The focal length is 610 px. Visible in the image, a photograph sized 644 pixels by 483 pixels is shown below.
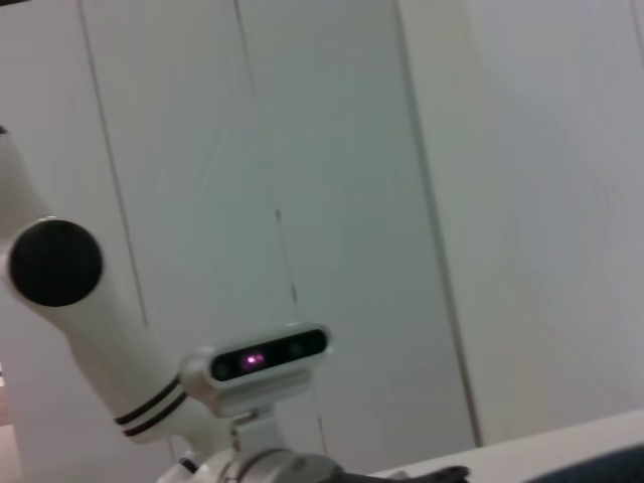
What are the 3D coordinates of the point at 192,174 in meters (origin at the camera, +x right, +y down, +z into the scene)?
(-0.318, -0.162, 1.426)

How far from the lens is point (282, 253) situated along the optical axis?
143.9 centimetres

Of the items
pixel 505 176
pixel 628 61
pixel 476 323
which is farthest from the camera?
pixel 476 323

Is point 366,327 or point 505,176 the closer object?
point 505,176

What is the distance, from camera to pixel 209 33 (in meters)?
1.404

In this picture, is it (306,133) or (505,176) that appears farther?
(306,133)

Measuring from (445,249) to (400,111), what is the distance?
0.334 meters

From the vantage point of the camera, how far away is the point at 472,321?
1328mm

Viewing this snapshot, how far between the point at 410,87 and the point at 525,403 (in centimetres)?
73.0

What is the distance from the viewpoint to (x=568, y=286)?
917 millimetres

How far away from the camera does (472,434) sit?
4.809 ft

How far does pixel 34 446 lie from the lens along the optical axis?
1.475m

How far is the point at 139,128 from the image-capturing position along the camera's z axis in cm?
141.8

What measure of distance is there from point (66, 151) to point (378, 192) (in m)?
0.729

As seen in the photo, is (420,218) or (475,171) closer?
(475,171)

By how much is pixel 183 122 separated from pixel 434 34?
59.8 centimetres

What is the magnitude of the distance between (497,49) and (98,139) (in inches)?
36.27

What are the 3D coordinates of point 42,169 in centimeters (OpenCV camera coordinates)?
(-66.3, -17.2, 142.5)

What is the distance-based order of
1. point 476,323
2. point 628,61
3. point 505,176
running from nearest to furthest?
point 628,61 < point 505,176 < point 476,323

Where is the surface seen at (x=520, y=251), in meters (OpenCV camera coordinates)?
(0.326, 0.012, 1.038)

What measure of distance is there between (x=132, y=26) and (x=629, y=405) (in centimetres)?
124.9

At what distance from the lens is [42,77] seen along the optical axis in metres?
1.406

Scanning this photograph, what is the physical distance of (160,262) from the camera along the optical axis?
1443 millimetres
